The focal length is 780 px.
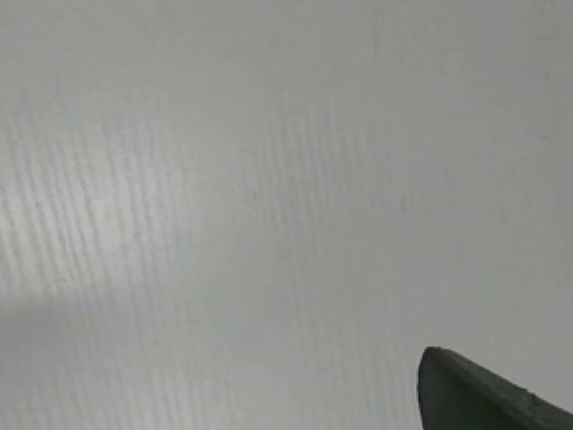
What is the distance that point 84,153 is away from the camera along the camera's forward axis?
0.24m

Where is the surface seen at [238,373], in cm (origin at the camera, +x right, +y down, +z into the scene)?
(-1.7, 5.6, 27.4)

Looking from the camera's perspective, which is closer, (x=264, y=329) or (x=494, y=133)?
(x=264, y=329)

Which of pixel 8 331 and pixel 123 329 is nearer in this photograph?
pixel 8 331

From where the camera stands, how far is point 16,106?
0.23m

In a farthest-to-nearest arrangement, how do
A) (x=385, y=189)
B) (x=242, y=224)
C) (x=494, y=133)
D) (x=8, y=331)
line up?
(x=494, y=133) → (x=385, y=189) → (x=242, y=224) → (x=8, y=331)

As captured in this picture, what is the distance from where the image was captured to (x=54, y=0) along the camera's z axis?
238 mm

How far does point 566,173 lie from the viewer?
365 millimetres

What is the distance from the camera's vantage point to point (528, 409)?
4.36 inches

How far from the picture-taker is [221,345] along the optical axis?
0.885 ft

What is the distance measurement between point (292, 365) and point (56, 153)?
0.12m

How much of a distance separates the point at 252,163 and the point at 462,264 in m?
0.11

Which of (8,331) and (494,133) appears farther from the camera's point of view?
(494,133)

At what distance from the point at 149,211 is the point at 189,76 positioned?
47 millimetres

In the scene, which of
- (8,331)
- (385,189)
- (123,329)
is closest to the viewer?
(8,331)

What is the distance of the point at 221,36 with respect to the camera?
27.0 cm

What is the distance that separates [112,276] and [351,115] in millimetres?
111

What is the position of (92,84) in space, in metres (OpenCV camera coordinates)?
(-0.062, -0.041, 0.245)

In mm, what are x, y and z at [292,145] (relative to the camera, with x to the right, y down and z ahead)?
(1, -25, 286)

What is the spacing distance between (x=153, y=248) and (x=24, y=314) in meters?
0.05

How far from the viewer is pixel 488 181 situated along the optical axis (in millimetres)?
339

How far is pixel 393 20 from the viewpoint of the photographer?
31.1cm

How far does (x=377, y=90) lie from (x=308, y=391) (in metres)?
0.12
